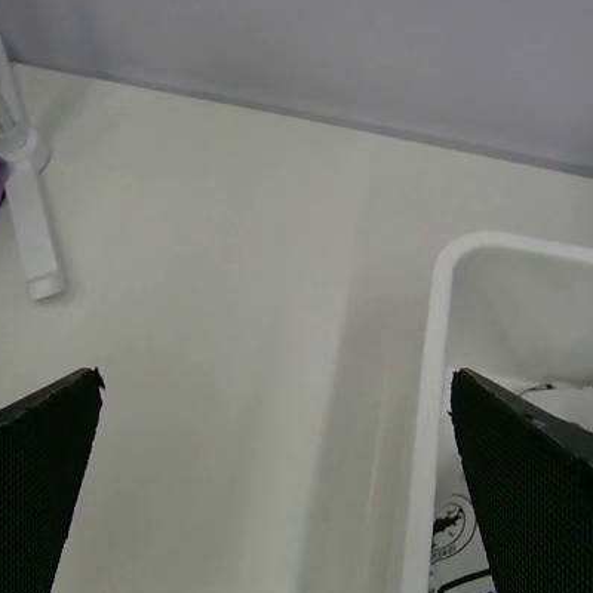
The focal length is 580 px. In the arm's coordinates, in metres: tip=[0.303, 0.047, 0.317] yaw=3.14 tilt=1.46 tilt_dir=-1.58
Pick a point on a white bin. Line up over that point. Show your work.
White bin: pixel (525, 309)
Going straight down, the gripper lands at: (252, 571)
Gap right in the image ≈ 0.179 m
Gap up in the image ≈ 0.145 m
Image right, in the arm's axes = (cos(yaw), sin(yaw)) = (cos(3.14), sin(3.14)) = (-1.000, 0.002)
Image up, in the arm's axes = (-sin(yaw), cos(yaw)) = (-0.002, -1.000)
Move = gap right · image right + gap up · image up = 0.179 · (-1.000, 0.002) + 0.145 · (-0.002, -1.000) = (-0.179, -0.145) m
Goal = tip + move = (0.303, 0.047) + (-0.179, -0.145) = (0.124, -0.098) m
Length of the move = √((-0.179)² + (-0.145)²) = 0.230 m
Lined up before moving (within 0.02 m)? 0.230 ≥ 0.02, so no
